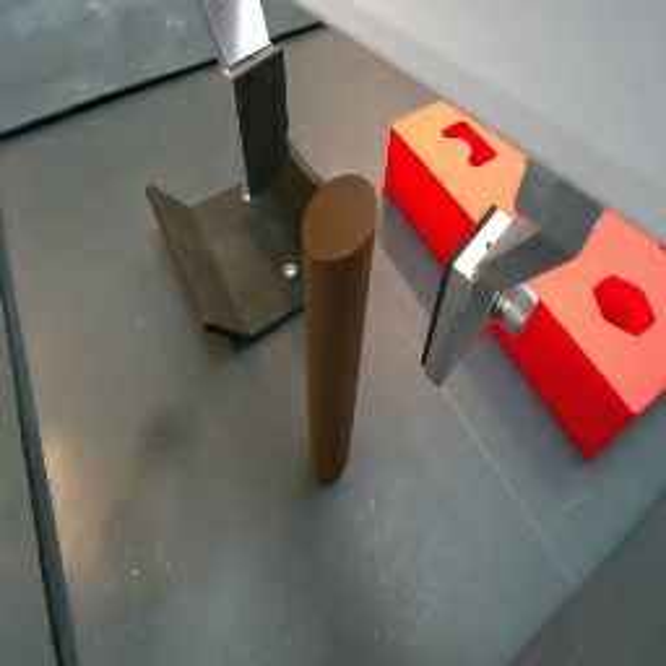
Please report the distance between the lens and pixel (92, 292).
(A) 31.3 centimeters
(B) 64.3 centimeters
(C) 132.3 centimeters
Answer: A
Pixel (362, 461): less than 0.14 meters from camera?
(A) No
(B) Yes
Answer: A
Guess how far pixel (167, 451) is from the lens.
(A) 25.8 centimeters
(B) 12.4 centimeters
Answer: A
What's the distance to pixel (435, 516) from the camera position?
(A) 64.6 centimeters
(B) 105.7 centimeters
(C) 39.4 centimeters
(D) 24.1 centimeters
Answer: D
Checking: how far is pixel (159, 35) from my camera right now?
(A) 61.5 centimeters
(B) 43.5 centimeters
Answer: B
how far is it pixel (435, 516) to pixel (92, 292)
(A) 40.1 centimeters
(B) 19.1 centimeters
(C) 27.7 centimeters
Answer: C
